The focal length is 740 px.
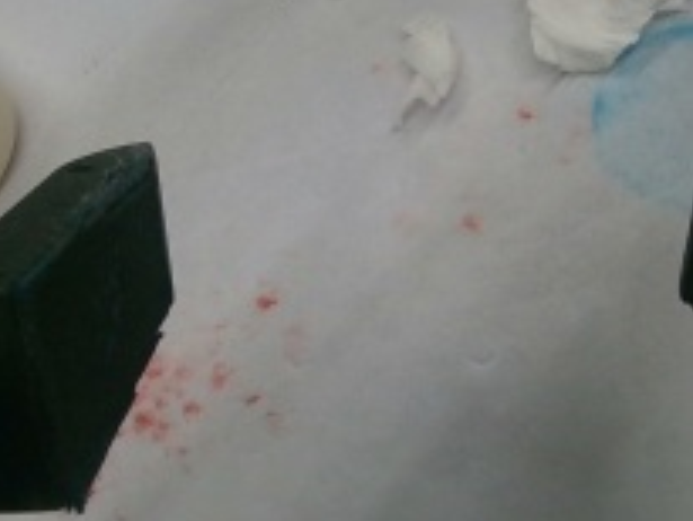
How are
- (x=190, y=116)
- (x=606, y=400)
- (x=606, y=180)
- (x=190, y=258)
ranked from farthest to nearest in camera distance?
(x=190, y=116) > (x=190, y=258) > (x=606, y=180) > (x=606, y=400)

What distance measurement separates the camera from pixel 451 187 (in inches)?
6.10

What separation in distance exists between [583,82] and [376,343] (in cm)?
7.3

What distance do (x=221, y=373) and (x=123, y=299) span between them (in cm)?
5.7

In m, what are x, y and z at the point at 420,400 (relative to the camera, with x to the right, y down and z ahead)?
(0.014, 0.025, 0.134)

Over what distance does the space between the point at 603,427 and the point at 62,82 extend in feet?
0.583

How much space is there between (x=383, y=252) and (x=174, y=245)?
51 millimetres

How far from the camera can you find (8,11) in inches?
9.78

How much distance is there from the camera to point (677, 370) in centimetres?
12.1

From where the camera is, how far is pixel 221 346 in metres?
0.153

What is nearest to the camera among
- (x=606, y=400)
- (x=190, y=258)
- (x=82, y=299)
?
(x=82, y=299)

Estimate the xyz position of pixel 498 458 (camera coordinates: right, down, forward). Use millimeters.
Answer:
(26, 33, 124)

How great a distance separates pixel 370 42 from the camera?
0.606 feet

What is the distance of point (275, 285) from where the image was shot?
0.515ft

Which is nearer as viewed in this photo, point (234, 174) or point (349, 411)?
point (349, 411)

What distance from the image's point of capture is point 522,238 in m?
0.143

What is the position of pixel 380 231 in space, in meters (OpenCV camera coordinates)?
(0.007, -0.006, 0.155)

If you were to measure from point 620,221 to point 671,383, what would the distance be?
0.033m

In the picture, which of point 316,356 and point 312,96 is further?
point 312,96

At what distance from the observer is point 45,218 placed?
88 mm

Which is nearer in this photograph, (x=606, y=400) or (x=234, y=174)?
(x=606, y=400)

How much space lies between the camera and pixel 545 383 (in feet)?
0.419

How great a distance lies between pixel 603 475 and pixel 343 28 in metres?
0.128
